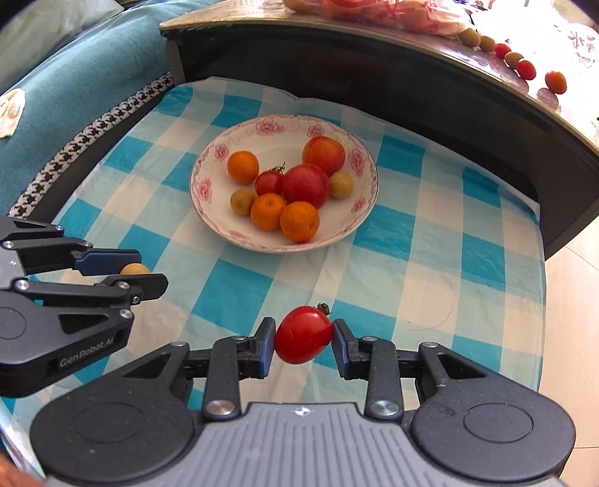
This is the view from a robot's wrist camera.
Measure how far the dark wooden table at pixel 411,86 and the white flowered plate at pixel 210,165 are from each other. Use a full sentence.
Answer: The estimated distance from the white flowered plate at pixel 210,165 to the dark wooden table at pixel 411,86 is 23.6 cm.
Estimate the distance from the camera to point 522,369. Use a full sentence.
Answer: By my estimate, point 522,369 is 19.0 cm from the camera.
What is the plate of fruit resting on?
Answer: A blue and white checked cloth
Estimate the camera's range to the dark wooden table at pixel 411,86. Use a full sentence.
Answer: The depth of the dark wooden table at pixel 411,86 is 24.4 cm.
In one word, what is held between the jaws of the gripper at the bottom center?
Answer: Tomato
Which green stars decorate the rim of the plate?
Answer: The rim is decorated with pink flowers, not green stars.
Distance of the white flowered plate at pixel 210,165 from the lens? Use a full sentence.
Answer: The white flowered plate at pixel 210,165 sits 27.3 cm from the camera.
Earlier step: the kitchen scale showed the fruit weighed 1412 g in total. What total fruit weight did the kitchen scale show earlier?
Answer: The scale showed a total fruit weight of 1412 g.
